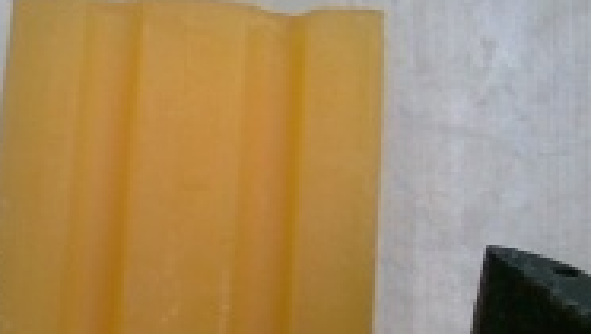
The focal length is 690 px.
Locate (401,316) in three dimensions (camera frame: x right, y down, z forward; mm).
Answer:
(31, 45, 211)

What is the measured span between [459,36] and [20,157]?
154 mm

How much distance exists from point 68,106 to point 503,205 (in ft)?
0.473

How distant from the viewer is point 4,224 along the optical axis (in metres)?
0.118

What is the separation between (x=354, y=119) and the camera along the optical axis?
5.15 inches

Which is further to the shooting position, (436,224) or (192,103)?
(436,224)

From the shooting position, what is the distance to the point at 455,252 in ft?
0.713

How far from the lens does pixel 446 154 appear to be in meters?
0.224

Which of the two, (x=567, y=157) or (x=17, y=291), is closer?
(x=17, y=291)

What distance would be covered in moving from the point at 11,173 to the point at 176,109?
0.107 feet

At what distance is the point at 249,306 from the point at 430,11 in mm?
142

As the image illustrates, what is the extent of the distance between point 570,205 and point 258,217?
0.133 m

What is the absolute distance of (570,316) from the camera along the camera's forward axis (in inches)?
3.30

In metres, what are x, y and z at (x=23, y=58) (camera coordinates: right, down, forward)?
(-0.051, -0.021, 0.126)

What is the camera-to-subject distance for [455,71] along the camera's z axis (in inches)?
9.06

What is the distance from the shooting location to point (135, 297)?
119 millimetres

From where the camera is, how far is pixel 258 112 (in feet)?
0.427

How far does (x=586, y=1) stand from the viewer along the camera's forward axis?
24.0 cm

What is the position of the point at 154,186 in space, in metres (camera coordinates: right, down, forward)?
(-0.026, 0.003, 0.124)

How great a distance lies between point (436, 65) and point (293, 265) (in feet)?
0.406

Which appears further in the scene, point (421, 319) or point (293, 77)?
point (421, 319)
